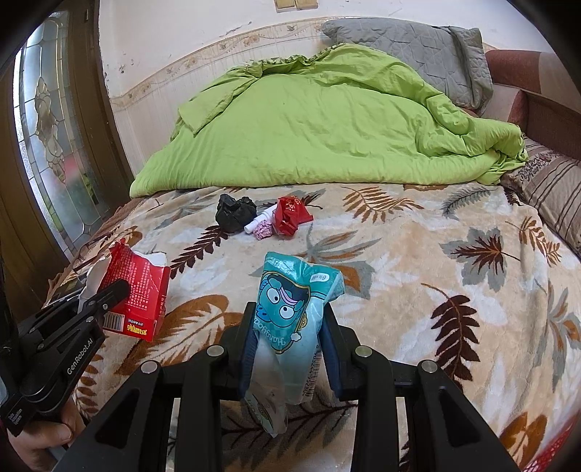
**What is the Euclidean distance between the teal snack wrapper at (291, 309) and the surface at (219, 82)?**
Approximately 82.4 centimeters.

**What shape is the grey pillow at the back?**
Roughly rectangular

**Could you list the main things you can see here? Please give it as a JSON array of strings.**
["bed", "leaf-patterned bedspread", "green cover", "grey pillow", "striped cushion", "teal wrapper", "red wrapper", "small crumpled items", "black gripper", "hand", "patterned glass panel"]

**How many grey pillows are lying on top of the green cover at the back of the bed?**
There is one grey pillow there.

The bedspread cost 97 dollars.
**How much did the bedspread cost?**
97 dollars

